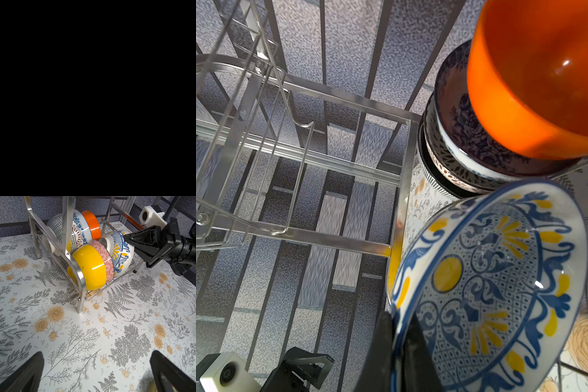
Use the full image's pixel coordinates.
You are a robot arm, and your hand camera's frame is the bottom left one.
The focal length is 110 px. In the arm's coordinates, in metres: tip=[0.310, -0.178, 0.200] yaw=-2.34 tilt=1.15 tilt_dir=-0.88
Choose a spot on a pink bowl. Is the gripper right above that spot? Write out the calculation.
Pink bowl: pixel (104, 257)
Going straight down, the gripper lands at: (74, 373)
Offset right in the image: about 0.031 m
Offset up in the image: about 0.200 m
Image right, in the arm's axes = (cos(yaw), sin(yaw)) = (cos(-2.34), sin(-2.34)) = (-0.696, -0.718)
Image up, in the arm's axes = (-sin(yaw), cos(yaw)) = (0.718, -0.696)
Move = offset right * image right + offset up * image up = 0.031 * (-0.696, -0.718) + 0.200 * (0.718, -0.696) = (0.122, -0.161) m
New position = tip + move = (0.310, -0.178) + (0.122, -0.161) = (0.432, -0.339) m
Length of the move = sqrt(0.122^2 + (-0.161)^2) = 0.202 m
Lined up (within 0.02 m)? 0.202 >= 0.02, so no
